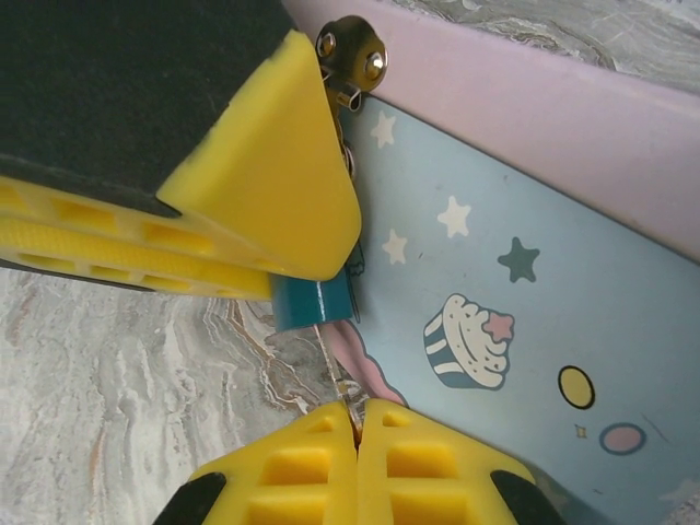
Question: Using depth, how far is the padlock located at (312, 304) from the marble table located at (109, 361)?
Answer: 16.1 centimeters

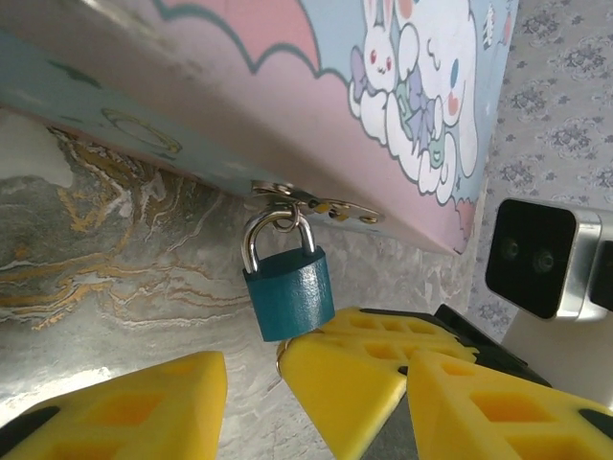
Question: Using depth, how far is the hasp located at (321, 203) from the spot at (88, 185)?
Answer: 6.4 centimeters

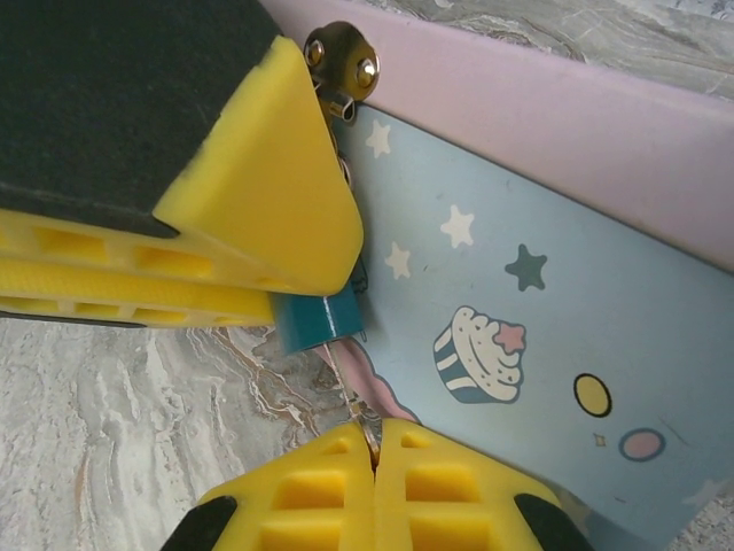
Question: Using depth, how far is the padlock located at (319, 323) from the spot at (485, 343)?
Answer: 3.1 centimeters

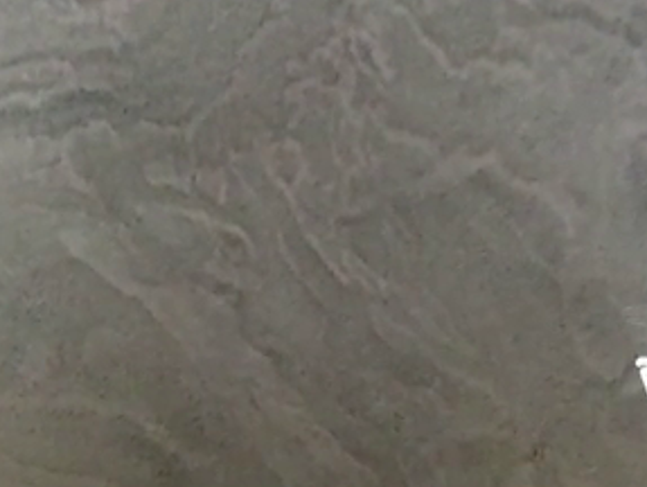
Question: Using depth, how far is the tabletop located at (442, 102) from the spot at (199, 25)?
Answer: 2.2 centimeters

